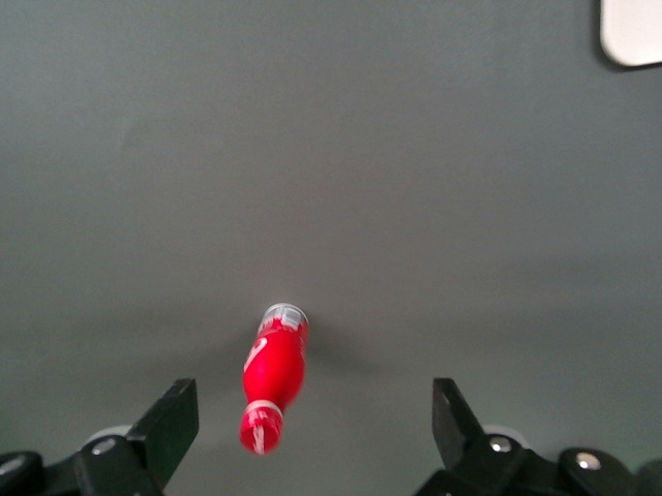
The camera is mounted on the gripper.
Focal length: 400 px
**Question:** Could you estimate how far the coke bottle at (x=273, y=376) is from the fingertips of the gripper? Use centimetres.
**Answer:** 17.8 cm

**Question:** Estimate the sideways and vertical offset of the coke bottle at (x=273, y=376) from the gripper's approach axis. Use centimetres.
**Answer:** 4.1 cm to the left, then 7.1 cm down

